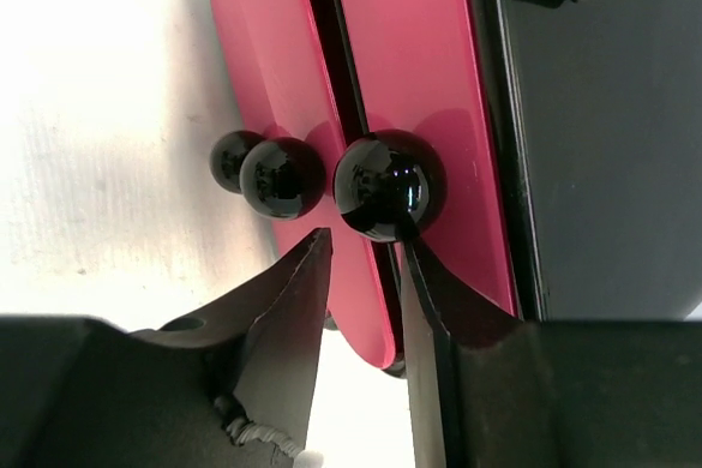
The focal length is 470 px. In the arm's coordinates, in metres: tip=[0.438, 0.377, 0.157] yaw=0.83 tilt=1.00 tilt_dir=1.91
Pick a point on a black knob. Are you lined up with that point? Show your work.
Black knob: at (382, 186)
Spot straight below the gripper: (228, 206)
Error right in the picture ~ -0.011 m (measured in the arm's xy plane; from this camera angle, the point appears right of the landing spot)
Error up in the picture ~ 0.018 m
Picture right, in the arm's axes = (cos(yaw), sin(yaw)) = (cos(0.83), sin(0.83)) = (0.675, 0.738)
Picture up, in the arm's axes = (-sin(yaw), cos(yaw)) = (-0.738, 0.675)
Move = error right * picture right + error up * picture up = -0.011 * (0.675, 0.738) + 0.018 * (-0.738, 0.675) = (-0.021, 0.004) m
Target = tip + move = (0.438, 0.377) + (-0.021, 0.004) = (0.417, 0.381) m
Length of the move = sqrt((-0.021)**2 + 0.004**2) = 0.021 m
Lined up (within 0.02 m)? 0.021 >= 0.02, so no
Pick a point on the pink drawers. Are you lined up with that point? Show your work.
Pink drawers: at (408, 36)
Spot straight below the gripper: (228, 206)
Error right in the picture ~ -0.005 m (measured in the arm's xy plane; from this camera angle, the point appears right of the landing spot)
Error up in the picture ~ 0.057 m
Picture right, in the arm's axes = (cos(yaw), sin(yaw)) = (cos(0.83), sin(0.83)) = (0.675, 0.738)
Picture up, in the arm's axes = (-sin(yaw), cos(yaw)) = (-0.738, 0.675)
Move = error right * picture right + error up * picture up = -0.005 * (0.675, 0.738) + 0.057 * (-0.738, 0.675) = (-0.045, 0.035) m
Target = tip + move = (0.438, 0.377) + (-0.045, 0.035) = (0.393, 0.412) m
Length of the move = sqrt((-0.045)**2 + 0.035**2) = 0.057 m
Lined up (within 0.02 m)? 0.057 >= 0.02, so no
